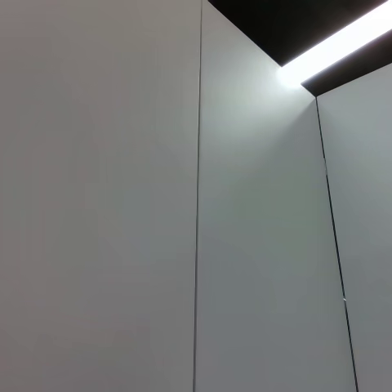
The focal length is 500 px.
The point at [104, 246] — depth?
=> 22.8 in
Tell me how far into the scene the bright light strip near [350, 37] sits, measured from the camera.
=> 107.8 in
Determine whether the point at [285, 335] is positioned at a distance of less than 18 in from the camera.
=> No
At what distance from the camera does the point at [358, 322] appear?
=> 39.2 in
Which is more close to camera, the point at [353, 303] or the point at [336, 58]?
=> The point at [353, 303]
